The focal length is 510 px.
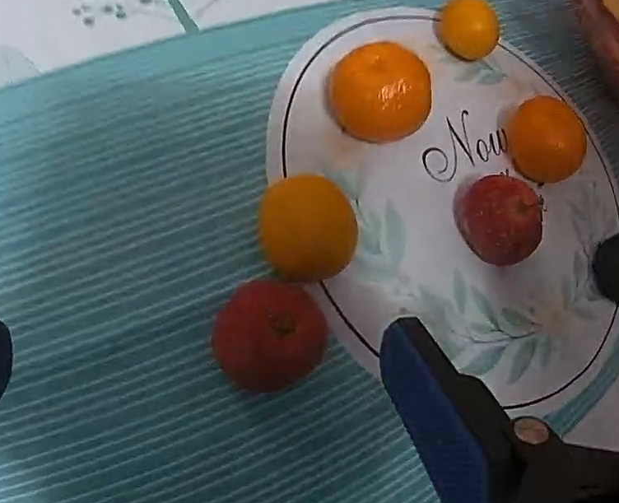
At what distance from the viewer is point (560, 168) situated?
0.208 meters

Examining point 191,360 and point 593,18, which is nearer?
point 191,360

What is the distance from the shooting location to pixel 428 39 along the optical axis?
0.241 metres

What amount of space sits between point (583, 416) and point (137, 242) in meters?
0.202

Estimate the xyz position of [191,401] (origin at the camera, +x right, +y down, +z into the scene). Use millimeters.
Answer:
(-35, 48, 153)

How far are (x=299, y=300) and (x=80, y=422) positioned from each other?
0.255 feet

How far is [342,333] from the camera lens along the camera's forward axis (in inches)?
6.91

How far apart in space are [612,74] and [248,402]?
9.48 inches

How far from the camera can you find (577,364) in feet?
0.666

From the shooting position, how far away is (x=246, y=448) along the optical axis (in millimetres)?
154

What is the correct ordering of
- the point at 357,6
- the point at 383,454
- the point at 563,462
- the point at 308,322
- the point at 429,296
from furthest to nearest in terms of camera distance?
the point at 357,6 > the point at 429,296 > the point at 383,454 > the point at 308,322 > the point at 563,462

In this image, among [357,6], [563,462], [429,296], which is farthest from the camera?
[357,6]

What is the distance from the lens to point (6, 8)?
0.177 m

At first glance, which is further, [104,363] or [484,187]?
[484,187]

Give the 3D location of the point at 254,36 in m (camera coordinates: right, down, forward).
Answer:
(-0.022, -0.095, 0.209)

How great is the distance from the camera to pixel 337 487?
0.158 m

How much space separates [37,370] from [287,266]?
0.086 metres

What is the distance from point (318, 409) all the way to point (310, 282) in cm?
4.3

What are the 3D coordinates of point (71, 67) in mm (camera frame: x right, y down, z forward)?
(-94, -74, 178)

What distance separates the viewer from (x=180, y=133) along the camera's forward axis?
7.17 inches

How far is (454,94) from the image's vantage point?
0.232 metres

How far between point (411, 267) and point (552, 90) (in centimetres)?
15.6

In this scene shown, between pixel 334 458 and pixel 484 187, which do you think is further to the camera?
pixel 484 187
